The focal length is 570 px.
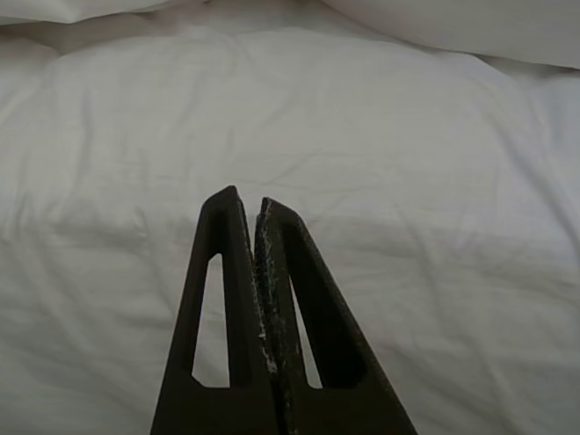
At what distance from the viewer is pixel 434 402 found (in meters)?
0.330

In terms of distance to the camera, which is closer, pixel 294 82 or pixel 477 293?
pixel 477 293

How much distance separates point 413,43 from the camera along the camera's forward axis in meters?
0.385

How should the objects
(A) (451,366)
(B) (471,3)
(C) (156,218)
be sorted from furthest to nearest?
(B) (471,3) → (A) (451,366) → (C) (156,218)

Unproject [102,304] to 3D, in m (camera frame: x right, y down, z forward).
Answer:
(-0.105, 0.048, 0.304)

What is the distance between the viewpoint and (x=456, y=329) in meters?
0.307

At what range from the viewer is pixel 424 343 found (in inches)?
12.19

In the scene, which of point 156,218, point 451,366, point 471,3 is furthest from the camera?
point 471,3

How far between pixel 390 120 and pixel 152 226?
13.9cm

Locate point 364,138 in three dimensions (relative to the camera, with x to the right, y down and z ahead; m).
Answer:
(0.037, -0.041, 0.308)

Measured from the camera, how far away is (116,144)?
0.975 ft

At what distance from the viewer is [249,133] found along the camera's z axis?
0.302 m

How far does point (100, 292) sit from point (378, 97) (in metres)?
0.187

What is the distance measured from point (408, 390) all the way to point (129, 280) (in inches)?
6.54

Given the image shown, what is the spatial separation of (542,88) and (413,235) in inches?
5.48

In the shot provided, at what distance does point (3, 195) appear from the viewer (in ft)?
0.939

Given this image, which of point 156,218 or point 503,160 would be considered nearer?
point 156,218

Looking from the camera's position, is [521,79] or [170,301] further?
[521,79]

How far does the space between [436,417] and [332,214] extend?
0.141m

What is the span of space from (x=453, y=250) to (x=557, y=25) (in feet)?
0.510

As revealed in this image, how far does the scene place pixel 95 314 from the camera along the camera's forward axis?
307 millimetres

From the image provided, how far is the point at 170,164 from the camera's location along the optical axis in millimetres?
292

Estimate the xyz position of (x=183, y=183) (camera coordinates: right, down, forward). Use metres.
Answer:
(-0.056, -0.017, 0.288)
